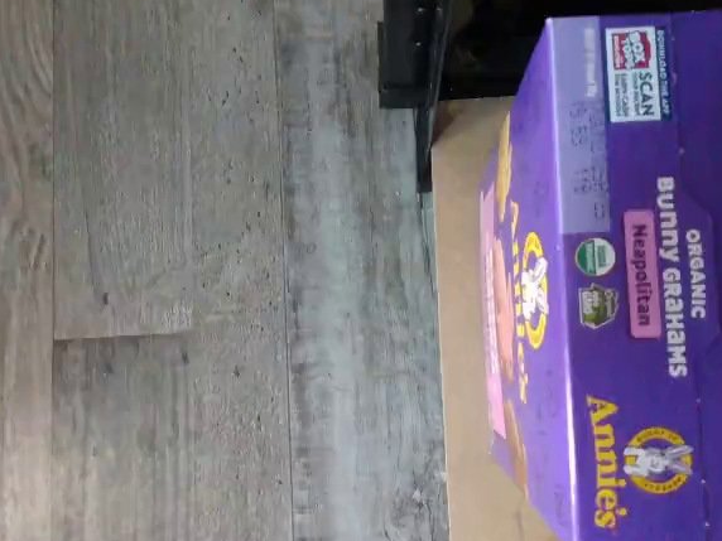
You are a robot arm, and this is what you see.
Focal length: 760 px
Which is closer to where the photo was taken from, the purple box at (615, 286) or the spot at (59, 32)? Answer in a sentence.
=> I'd say the purple box at (615, 286).
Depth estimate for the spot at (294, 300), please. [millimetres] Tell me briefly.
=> 466 mm or so.
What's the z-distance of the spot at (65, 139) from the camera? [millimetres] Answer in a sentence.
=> Its depth is about 487 mm.
